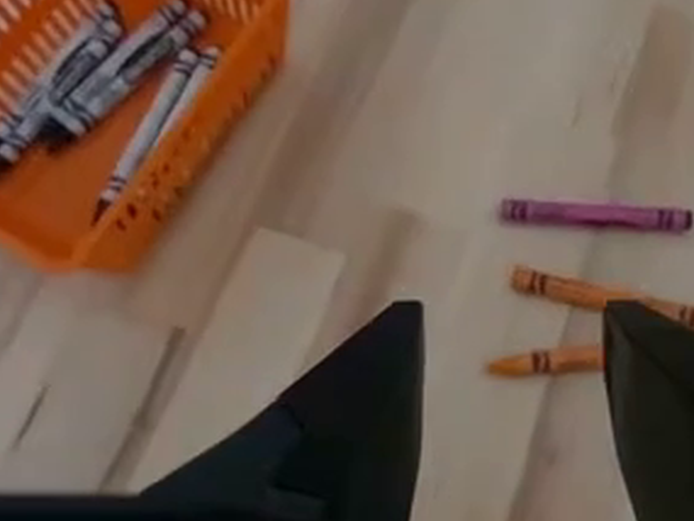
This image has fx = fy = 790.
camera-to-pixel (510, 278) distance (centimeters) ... 32
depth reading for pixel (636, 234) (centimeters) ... 32
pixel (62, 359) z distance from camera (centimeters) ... 33
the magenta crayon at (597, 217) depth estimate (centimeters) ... 32
